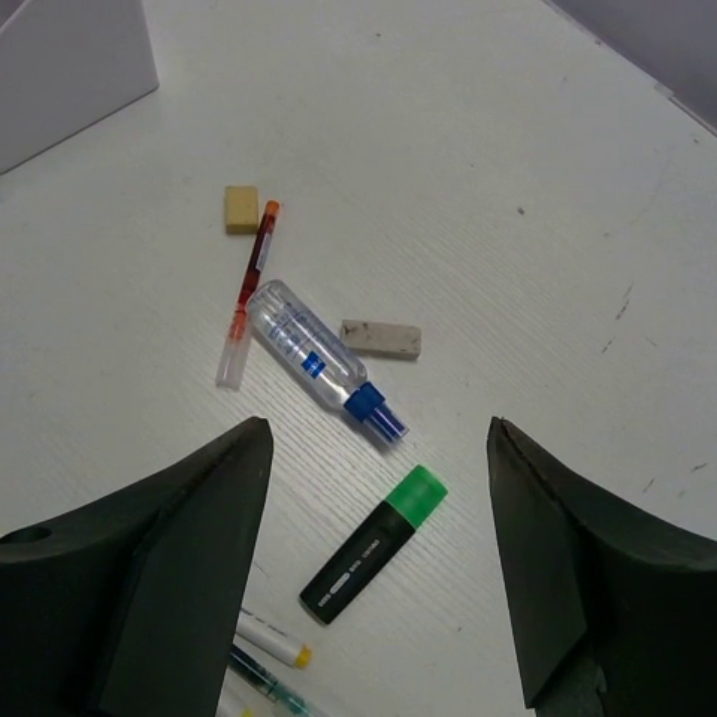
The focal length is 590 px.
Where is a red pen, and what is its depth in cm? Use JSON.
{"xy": [248, 292], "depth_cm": 39.6}
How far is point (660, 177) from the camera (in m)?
0.509
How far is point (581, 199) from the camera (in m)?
0.484
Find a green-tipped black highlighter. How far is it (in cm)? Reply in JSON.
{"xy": [371, 545], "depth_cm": 34.0}
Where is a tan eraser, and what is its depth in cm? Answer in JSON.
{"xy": [241, 208], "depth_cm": 41.1}
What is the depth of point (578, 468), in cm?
39.7
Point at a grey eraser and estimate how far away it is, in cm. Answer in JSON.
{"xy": [380, 339], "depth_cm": 39.5}
